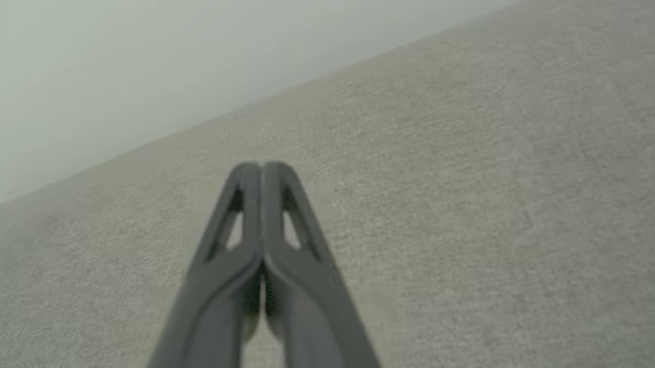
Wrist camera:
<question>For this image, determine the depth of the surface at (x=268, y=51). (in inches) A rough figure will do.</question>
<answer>25 in.</answer>
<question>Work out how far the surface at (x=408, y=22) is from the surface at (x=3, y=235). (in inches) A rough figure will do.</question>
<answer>19 in.</answer>
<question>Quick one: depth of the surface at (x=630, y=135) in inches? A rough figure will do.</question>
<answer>11 in.</answer>
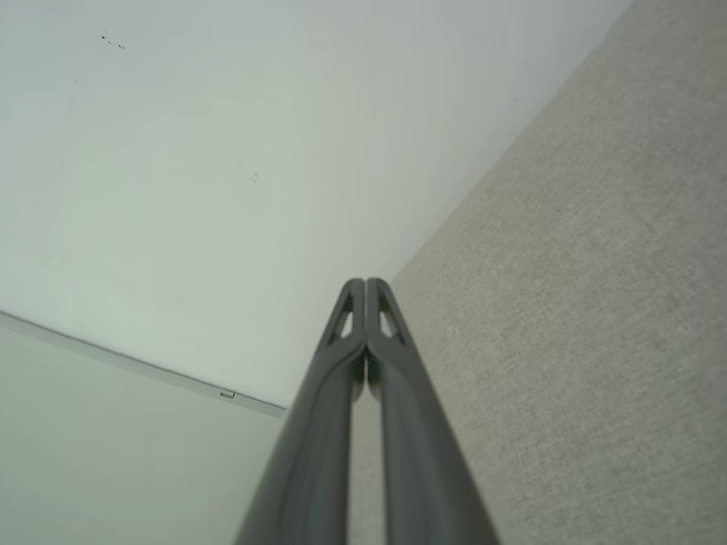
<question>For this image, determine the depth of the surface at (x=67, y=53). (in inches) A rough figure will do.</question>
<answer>21 in.</answer>
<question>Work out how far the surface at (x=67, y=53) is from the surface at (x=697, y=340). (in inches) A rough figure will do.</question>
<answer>31 in.</answer>
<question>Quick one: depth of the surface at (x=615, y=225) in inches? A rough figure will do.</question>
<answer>8 in.</answer>
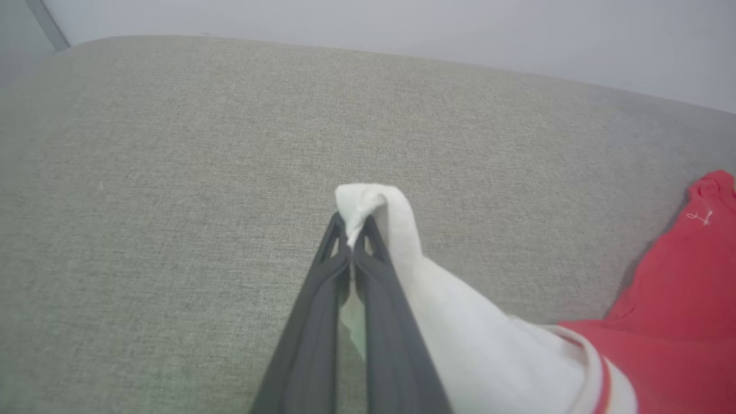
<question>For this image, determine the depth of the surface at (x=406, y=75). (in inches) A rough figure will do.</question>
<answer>12 in.</answer>
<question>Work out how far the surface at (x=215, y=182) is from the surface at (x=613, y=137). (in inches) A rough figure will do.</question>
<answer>15 in.</answer>
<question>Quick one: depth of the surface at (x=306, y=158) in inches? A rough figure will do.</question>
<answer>8 in.</answer>
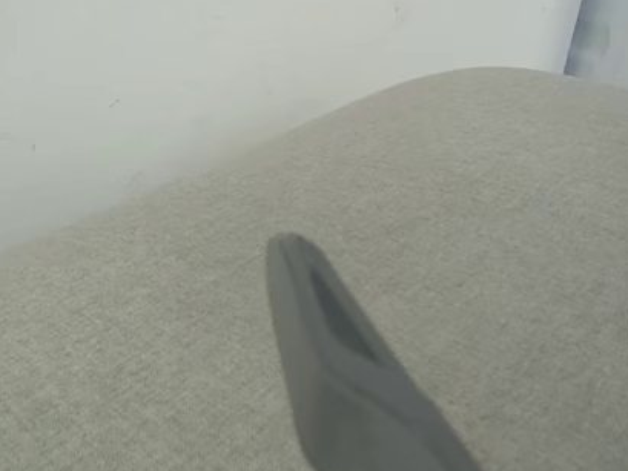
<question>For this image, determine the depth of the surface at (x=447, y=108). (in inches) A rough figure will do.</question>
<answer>19 in.</answer>
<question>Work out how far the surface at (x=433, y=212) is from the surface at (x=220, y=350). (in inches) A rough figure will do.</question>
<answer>5 in.</answer>
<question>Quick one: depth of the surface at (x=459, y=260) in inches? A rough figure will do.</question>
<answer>12 in.</answer>
